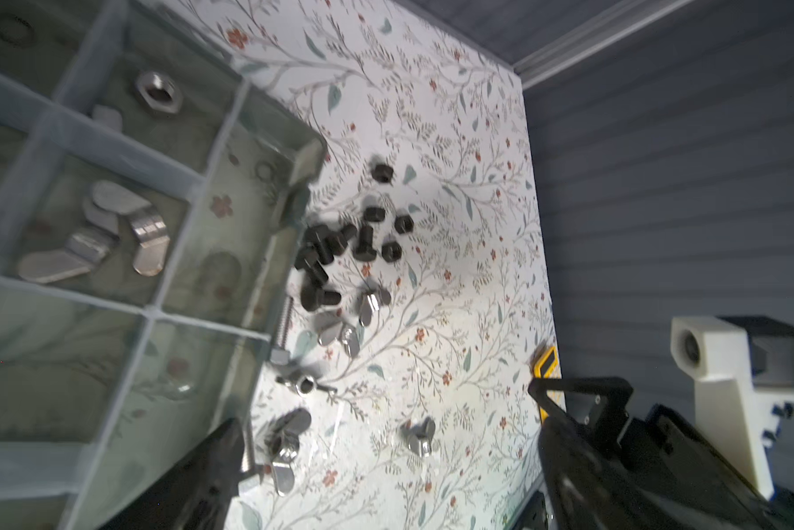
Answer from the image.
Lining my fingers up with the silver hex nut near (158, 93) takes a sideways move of 6 inches left.
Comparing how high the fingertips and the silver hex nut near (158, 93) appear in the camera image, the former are lower.
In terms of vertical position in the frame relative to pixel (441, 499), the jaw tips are further up.
